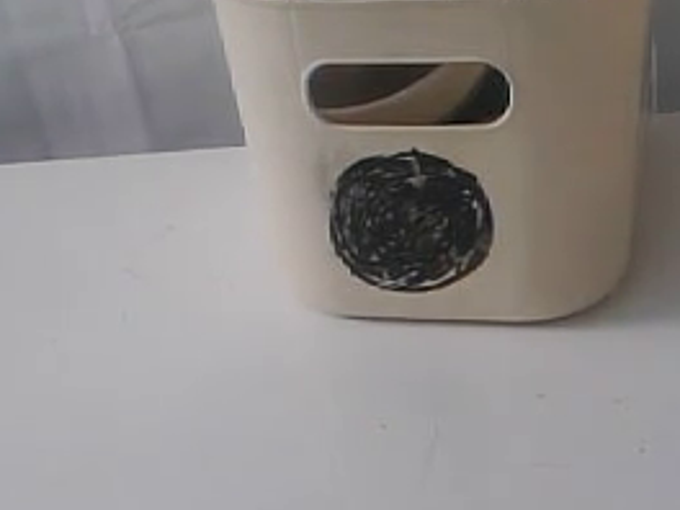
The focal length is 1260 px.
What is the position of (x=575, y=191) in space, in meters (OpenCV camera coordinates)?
(0.091, -0.024, 0.486)

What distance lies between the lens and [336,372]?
1.669 feet

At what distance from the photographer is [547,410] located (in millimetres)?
465

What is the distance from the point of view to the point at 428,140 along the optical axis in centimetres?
47.9

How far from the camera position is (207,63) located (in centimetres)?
79.0

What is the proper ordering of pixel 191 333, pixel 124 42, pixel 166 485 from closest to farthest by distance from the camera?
pixel 166 485 < pixel 191 333 < pixel 124 42

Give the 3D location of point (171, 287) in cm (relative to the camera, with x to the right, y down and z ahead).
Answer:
(-7.8, 1.5, 59.2)

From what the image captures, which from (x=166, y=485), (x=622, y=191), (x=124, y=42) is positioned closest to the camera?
(x=166, y=485)

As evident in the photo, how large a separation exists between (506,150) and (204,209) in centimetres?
23.2

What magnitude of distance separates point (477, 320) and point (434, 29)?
13.4 centimetres

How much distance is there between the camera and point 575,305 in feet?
1.690

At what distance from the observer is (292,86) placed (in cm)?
48.2

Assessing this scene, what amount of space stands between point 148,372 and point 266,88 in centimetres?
12.9

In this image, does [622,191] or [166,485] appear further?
[622,191]

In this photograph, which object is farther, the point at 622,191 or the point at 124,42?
the point at 124,42

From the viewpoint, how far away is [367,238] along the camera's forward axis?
0.509 meters

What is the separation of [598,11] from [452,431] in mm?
159

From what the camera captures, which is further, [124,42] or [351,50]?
[124,42]

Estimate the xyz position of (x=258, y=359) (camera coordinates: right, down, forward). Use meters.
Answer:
(-0.033, 0.043, 0.524)

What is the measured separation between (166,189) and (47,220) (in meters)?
0.064

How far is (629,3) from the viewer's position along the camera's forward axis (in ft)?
1.498

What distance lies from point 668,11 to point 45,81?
1.252ft

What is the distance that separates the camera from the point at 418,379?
495mm
